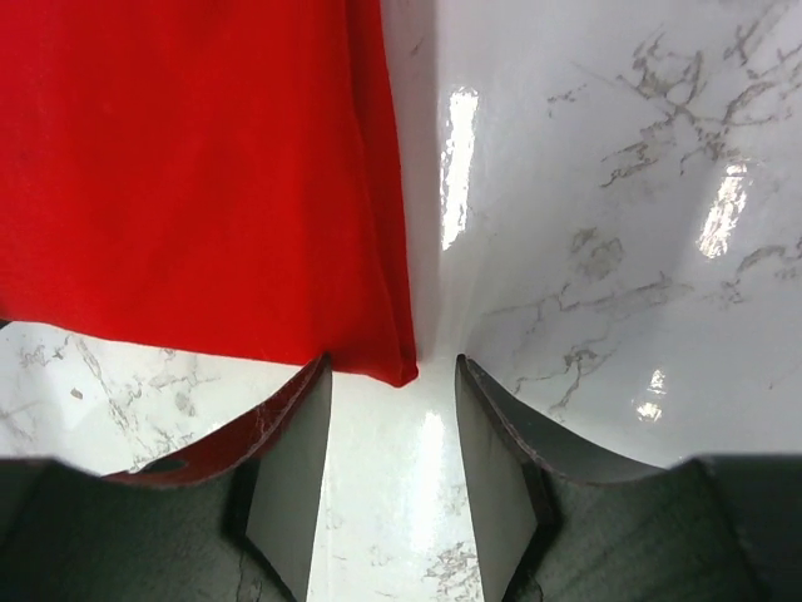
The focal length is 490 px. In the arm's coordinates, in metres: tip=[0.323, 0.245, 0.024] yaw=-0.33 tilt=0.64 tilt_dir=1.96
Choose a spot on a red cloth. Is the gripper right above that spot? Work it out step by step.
Red cloth: pixel (202, 174)
Going straight down, the gripper lands at: (406, 356)
Offset right in the image ≈ -0.072 m
Offset up in the image ≈ 0.053 m
Image right, in the arm's axes = (cos(yaw), sin(yaw)) = (cos(-0.33), sin(-0.33)) = (0.946, -0.324)
Image up, in the arm's axes = (-sin(yaw), cos(yaw)) = (0.324, 0.946)
Move = offset right × image right + offset up × image up = -0.072 × (0.946, -0.324) + 0.053 × (0.324, 0.946) = (-0.051, 0.073) m
Target = tip + move = (0.323, 0.245) + (-0.051, 0.073) = (0.272, 0.318) m
Distance to move = √((-0.051)² + 0.073²) = 0.089 m
Lined up (within 0.02 m)? 0.089 ≥ 0.02, so no
